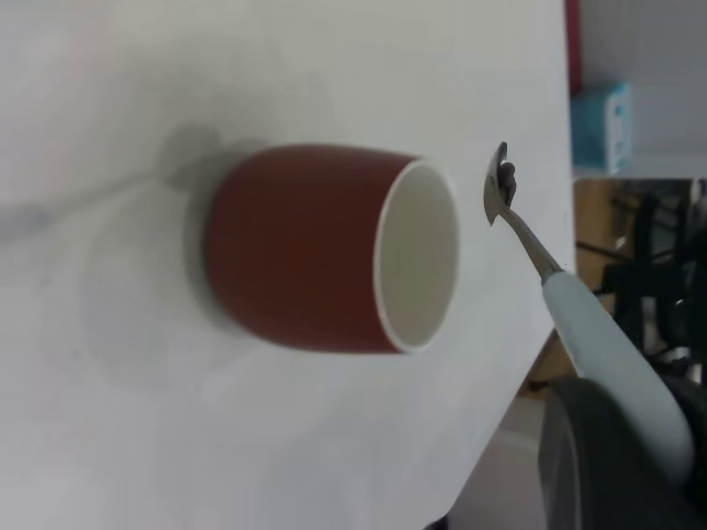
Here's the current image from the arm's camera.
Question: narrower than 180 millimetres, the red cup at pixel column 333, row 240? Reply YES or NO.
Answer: YES

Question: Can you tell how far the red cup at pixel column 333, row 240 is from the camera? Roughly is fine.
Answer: 25 centimetres

